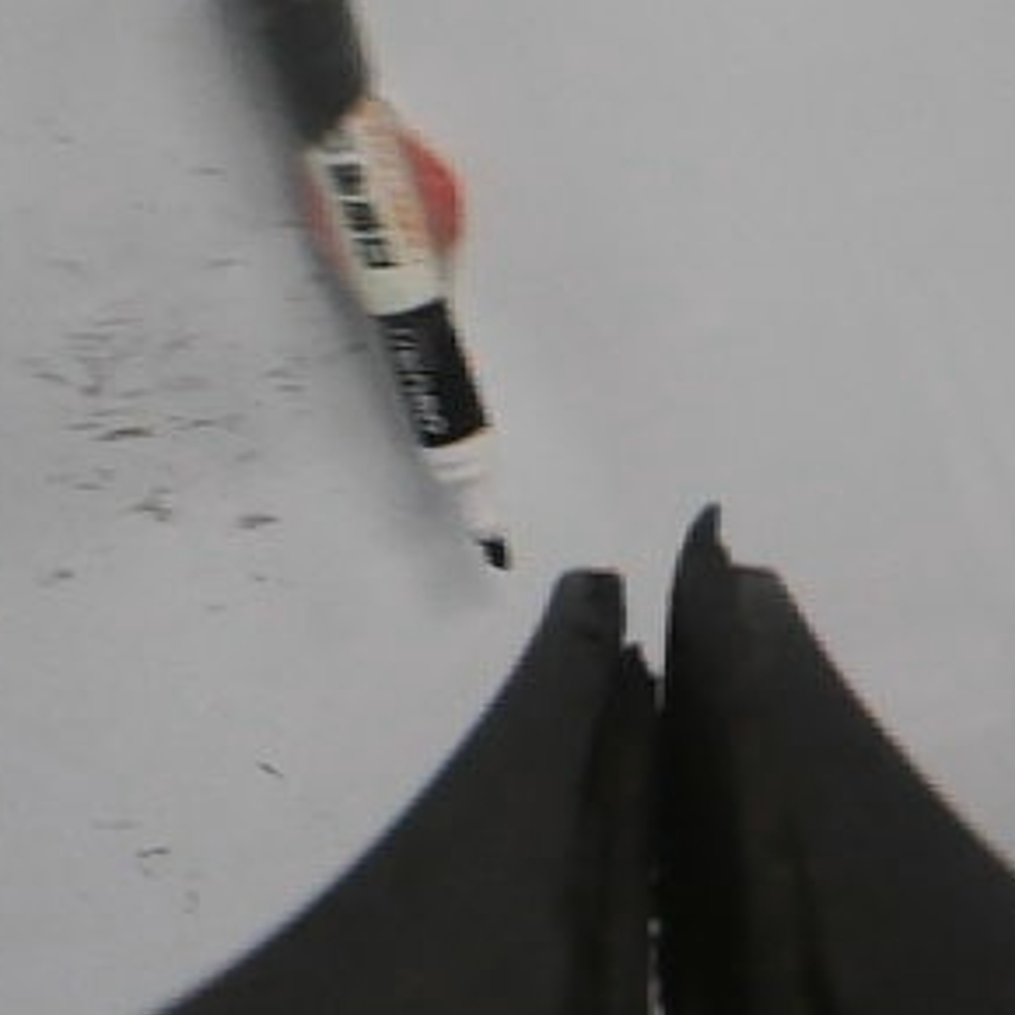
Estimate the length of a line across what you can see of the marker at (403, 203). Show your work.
Physical size ≈ 2.9 cm
Edge pixels: (313, 236), (458, 184)
Apparent size = √((458 - 313)² + (236 - 184)²) = 154 px
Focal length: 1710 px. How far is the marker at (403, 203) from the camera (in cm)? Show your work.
Distance from the camera = focal length × physical size / apparent size = 1710 × 2.9 / 154 = 32.2 cm
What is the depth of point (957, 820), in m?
0.088
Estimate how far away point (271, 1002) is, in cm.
6.7
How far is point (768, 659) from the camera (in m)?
0.105
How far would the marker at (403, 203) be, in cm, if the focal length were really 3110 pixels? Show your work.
Distance from the camera = focal length × physical size / apparent size = 3110 × 2.9 / 154 = 58.6 cm
